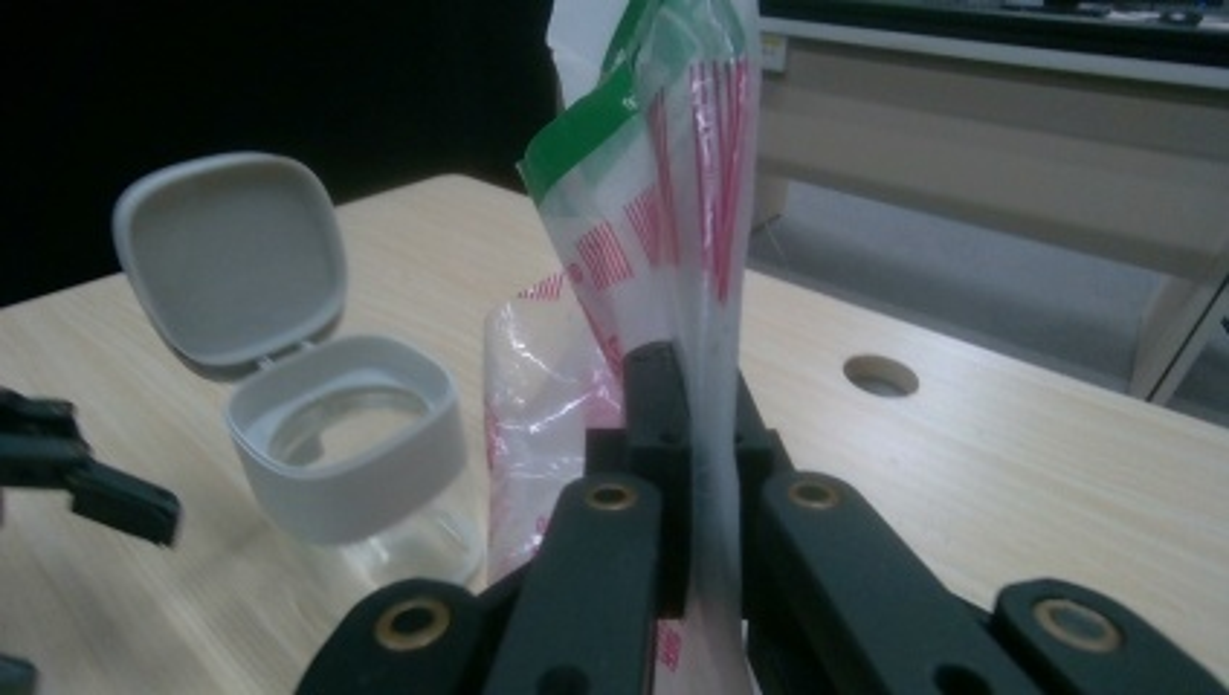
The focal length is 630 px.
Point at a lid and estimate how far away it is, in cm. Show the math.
Pixel: (227, 238)
Edges: (140, 297), (333, 210)
Apparent size = √((333 − 140)² + (297 − 210)²) = 212 px
Real size ≈ 7.5 cm
Depth = focal length × real size / apparent size = 630 × 7.5 / 212 = 22.3 cm
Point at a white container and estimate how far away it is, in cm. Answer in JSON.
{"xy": [343, 418], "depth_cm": 25.9}
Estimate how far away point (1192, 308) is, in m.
1.296
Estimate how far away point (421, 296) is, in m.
0.503
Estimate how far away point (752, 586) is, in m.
0.072
